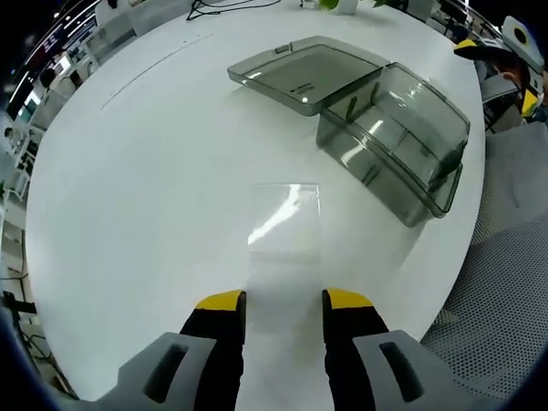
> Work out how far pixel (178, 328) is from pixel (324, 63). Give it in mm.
297 mm
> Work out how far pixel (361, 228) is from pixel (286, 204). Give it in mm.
59 mm
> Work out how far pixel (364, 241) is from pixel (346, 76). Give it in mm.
167 mm
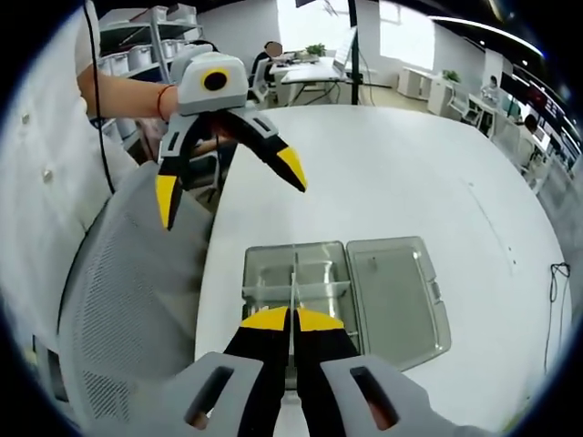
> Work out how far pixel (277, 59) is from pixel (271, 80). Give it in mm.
436 mm
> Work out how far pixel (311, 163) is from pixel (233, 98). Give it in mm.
244 mm
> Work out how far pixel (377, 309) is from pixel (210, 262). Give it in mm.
232 mm
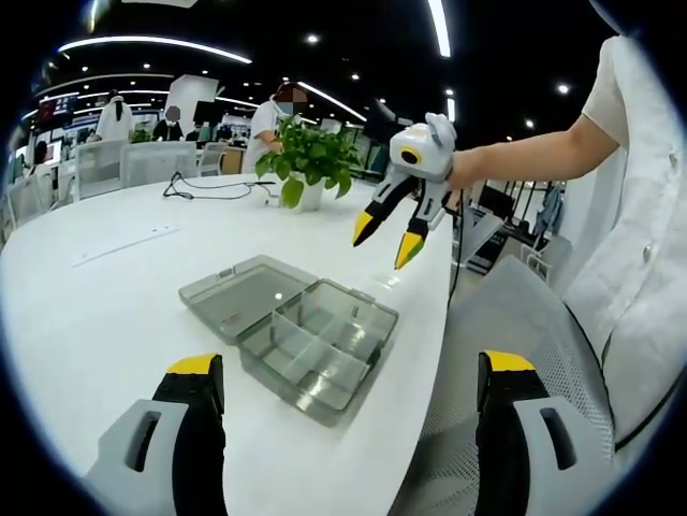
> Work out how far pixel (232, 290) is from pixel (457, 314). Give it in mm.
363 mm
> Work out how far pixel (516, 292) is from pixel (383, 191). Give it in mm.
246 mm
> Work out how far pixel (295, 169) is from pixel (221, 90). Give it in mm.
5338 mm
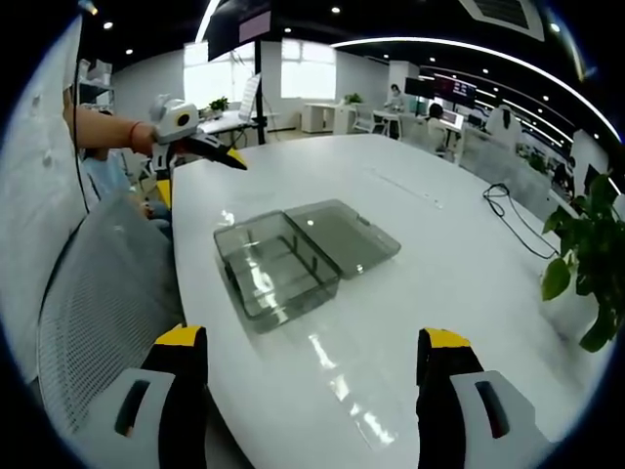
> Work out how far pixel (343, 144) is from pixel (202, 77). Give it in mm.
4453 mm
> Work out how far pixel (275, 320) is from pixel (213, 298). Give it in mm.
99 mm
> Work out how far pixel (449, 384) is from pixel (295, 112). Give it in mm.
5460 mm
